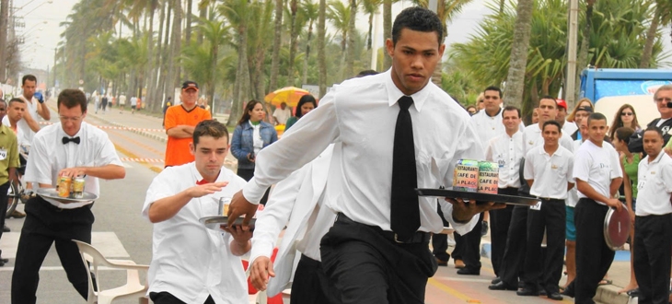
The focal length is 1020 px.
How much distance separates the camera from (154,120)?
7181 centimetres

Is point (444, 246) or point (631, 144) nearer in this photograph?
point (631, 144)

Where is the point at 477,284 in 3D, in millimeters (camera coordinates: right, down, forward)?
(1605, 1500, 11609)

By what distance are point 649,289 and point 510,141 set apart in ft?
8.86

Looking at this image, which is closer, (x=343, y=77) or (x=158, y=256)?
(x=158, y=256)

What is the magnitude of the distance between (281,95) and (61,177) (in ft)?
87.8

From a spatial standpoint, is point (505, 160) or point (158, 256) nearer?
point (158, 256)

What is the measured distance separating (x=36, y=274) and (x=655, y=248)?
558cm

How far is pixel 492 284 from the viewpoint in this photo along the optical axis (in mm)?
11469

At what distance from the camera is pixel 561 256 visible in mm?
10883

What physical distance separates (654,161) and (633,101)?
24.4ft

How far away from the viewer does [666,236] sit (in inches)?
376

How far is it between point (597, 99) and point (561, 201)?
734 centimetres

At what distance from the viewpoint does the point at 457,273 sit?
1245 centimetres

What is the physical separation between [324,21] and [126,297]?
35.4 meters

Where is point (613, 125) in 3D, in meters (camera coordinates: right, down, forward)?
(3.23, -0.31, 11.91)

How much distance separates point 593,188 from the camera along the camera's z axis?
10.4 meters

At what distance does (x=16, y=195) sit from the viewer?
13492 millimetres

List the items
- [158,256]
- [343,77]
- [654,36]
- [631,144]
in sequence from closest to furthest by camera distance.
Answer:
[158,256], [631,144], [654,36], [343,77]

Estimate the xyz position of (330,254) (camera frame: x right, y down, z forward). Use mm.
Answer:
(-26, 439, 4367)

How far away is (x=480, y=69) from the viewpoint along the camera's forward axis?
27703mm

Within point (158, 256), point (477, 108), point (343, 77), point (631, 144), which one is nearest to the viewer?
point (158, 256)

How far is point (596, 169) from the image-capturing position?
10508 millimetres
